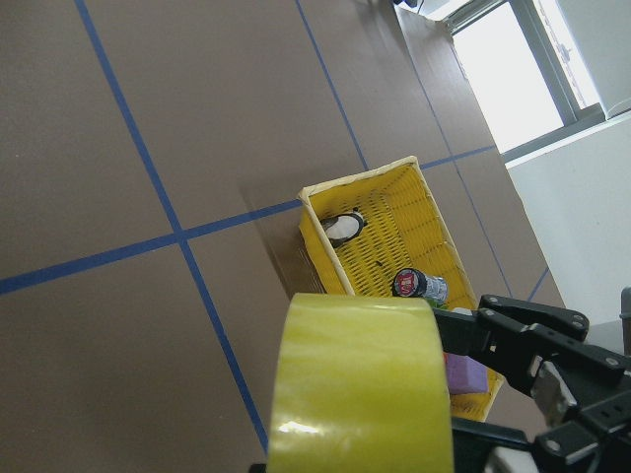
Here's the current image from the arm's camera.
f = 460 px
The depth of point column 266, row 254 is 0.522 metres.
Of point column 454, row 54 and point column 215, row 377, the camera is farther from point column 454, row 54.
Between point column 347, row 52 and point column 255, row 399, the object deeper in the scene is point column 347, row 52.
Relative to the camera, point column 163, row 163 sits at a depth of 0.457 metres.
